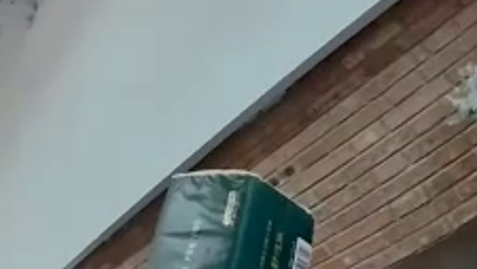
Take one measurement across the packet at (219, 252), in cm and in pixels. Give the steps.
Real size ≈ 9.6 cm
Endpoints: (149, 252), (310, 252)
Size in the image = 310 − 149 = 161 px
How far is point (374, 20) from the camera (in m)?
0.940
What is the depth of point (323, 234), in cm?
105.0
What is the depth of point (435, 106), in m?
0.883
